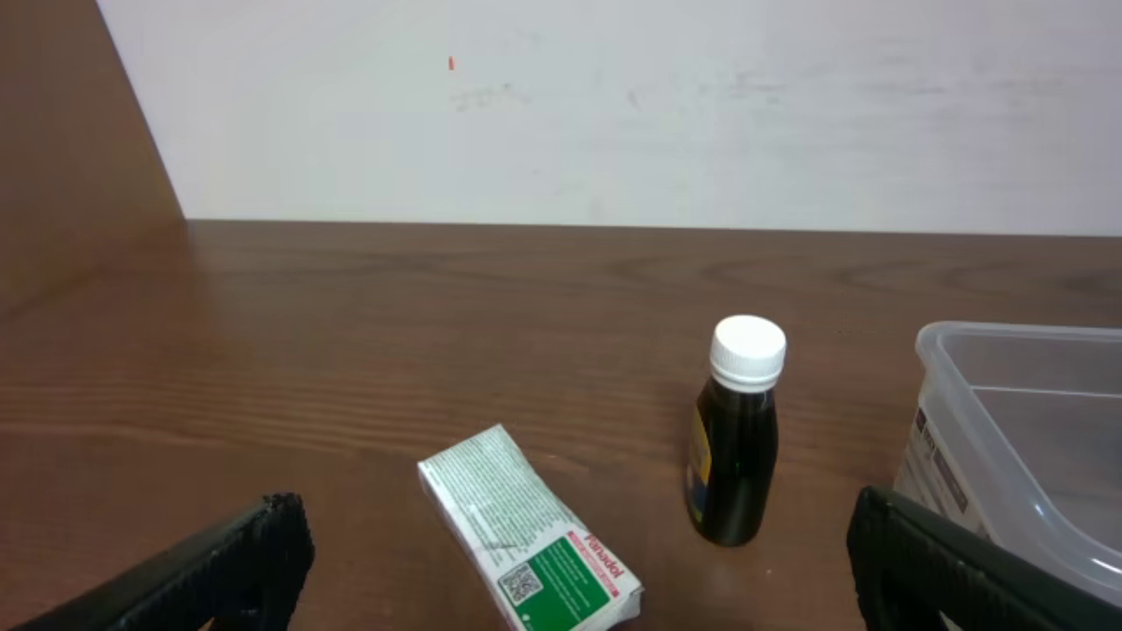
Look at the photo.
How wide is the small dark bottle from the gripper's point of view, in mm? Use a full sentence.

For the small dark bottle, the width is 37 millimeters.

